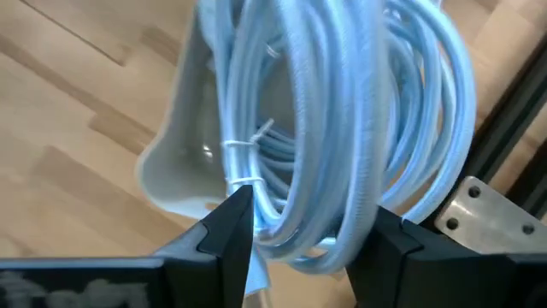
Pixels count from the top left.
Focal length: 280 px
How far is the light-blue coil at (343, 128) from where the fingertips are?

4.1 centimeters from the fingertips.

